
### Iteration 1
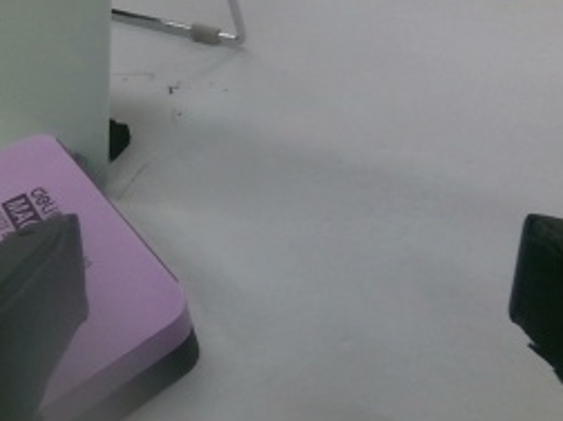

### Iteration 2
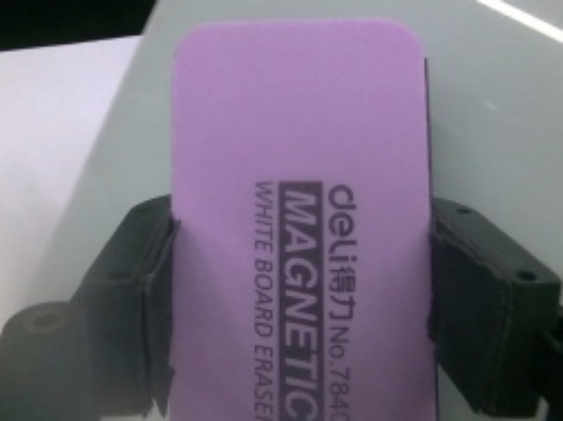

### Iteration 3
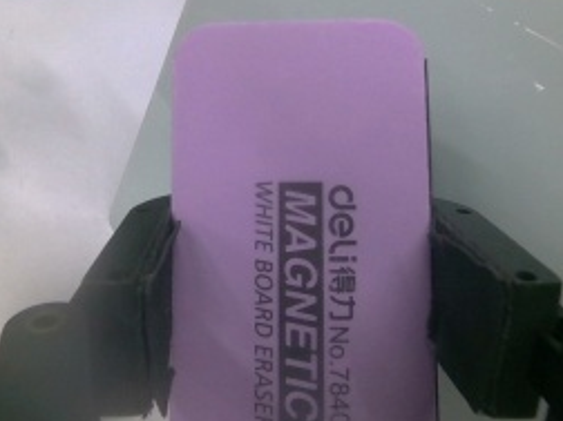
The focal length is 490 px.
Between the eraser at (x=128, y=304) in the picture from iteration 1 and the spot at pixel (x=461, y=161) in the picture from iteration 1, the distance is 0.155 meters.
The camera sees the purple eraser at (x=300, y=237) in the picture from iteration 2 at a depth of 0.083 meters.
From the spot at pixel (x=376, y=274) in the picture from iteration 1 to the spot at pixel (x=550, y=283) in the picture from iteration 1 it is 0.088 meters.
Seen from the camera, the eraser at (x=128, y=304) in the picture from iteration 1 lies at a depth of 0.131 meters.
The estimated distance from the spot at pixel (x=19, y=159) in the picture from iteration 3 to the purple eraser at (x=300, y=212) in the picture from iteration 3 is 0.266 meters.
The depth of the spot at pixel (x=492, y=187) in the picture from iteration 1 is 0.203 meters.
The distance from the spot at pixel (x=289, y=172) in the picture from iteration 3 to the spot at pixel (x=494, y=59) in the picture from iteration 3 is 0.070 meters.
